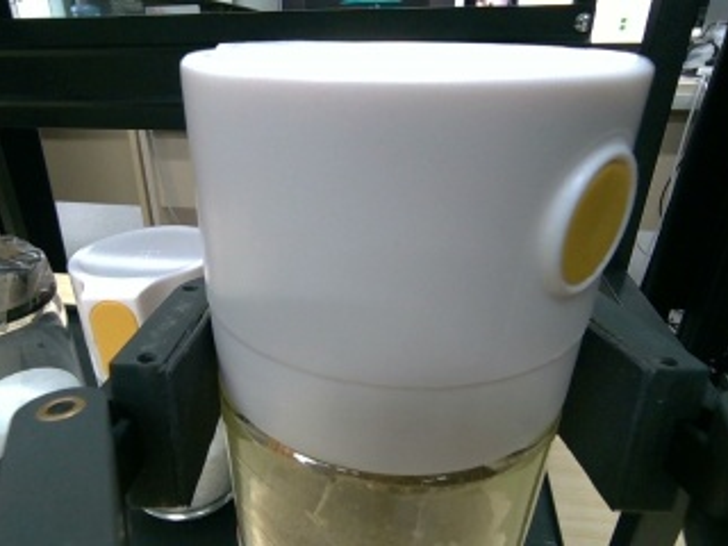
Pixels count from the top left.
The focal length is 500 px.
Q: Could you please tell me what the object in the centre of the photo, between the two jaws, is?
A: It is a clear container with a large white lid that has a yellow oval on its side.
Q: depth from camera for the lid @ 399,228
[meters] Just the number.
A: 0.043
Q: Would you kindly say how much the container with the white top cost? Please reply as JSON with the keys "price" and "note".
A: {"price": null, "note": "The photo doesn't show what the container cost, so I can't tell."}
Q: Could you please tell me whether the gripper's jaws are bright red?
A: No, the gripper's jaws are dark grey or black.
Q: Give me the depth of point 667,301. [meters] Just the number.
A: 1.263
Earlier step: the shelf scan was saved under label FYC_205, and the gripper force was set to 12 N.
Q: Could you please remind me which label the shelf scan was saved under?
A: FYC_205
